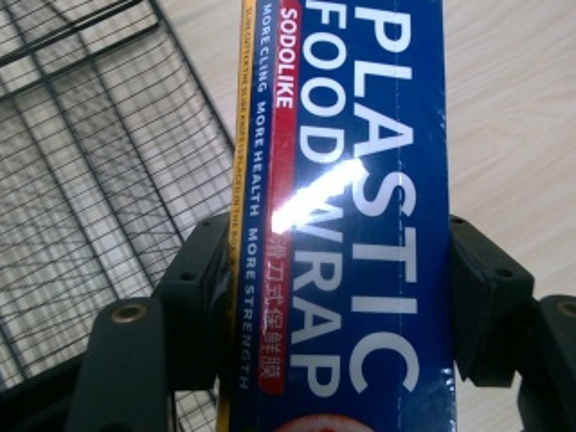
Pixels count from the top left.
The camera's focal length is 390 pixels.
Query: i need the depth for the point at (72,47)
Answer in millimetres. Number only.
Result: 349
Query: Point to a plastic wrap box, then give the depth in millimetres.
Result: (342,216), 83mm
